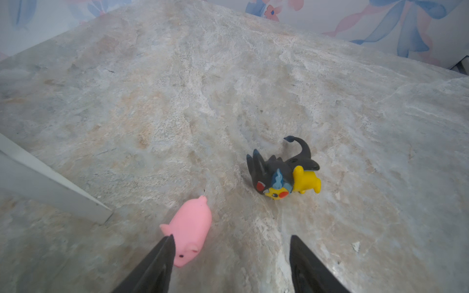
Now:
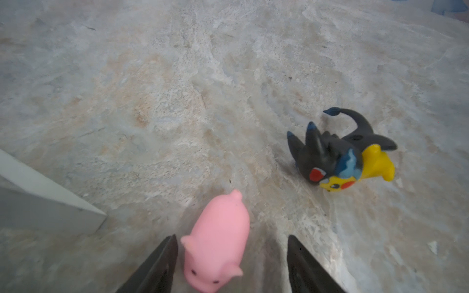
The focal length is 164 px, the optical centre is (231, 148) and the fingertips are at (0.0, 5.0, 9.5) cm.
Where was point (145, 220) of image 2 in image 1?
[140, 216]
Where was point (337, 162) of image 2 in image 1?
[271, 177]
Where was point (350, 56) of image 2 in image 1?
[314, 93]
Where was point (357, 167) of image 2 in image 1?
[286, 181]
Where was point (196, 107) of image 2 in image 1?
[184, 133]
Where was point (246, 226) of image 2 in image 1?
[207, 221]
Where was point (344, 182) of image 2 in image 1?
[280, 192]
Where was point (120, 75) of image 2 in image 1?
[130, 108]
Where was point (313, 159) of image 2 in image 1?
[258, 175]
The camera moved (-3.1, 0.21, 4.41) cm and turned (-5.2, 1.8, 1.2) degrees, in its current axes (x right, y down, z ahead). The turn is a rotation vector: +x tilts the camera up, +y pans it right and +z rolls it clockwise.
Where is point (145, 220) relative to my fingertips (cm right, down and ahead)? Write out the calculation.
Same point in image 1: (140, 216)
Lens distortion: small
With the camera's turn undone = (140, 216) rotated by (5.2, -1.8, -1.2) degrees = (138, 202)
Parallax in y = 202 − 220 = -18 px
Pixels from centre = 202 − 148 = 54 px
Depth = (focal length × move down − pixels from centre × move ahead) / parallax = (164 × 0.21 − 54 × 4.41) / (-18) = (34.44 − 238.14) / (-18) = -203.7 / (-18) = 11.3 cm
Right of the camera ≈ -5.9 cm
Down from the camera ≈ 4.6 cm
Offset = (right, down, depth) − fingertips = (-5.9, 4.6, 11.3) − (0.0, 5.0, 9.5) = (-5.9, -0.4, 1.8) cm
Between the fingers? no
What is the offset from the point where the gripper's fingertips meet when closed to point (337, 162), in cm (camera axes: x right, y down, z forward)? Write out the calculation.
Same point in image 1: (271, 177)
Lens distortion: small
With the camera's turn undone = (271, 177) rotated by (5.2, -1.8, -1.2) degrees = (266, 161)
Parallax in x = 266 − 337 = -71 px
Pixels from centre = 266 − 231 = 35 px
Depth = (focal length × move right − pixels from centre × move ahead) / parallax = (164 × (-3.1) − 35 × 4.41) / (-71) = (-508.4 − 154.35) / (-71) = -662.75 / (-71) = 9.3 cm
Right of the camera = (x − centre x) × depth / focal length = (337 − 231) × 9.3 / 164 = 6.0 cm
Down from the camera = (y − centre y) × depth / focal length = (162 − 148) × 9.3 / 164 = 0.8 cm
Offset = (right, down, depth) − fingertips = (6.0, 0.8, 9.3) − (0.0, 5.0, 9.5) = (6.0, -4.2, -0.2) cm
Between the fingers? no
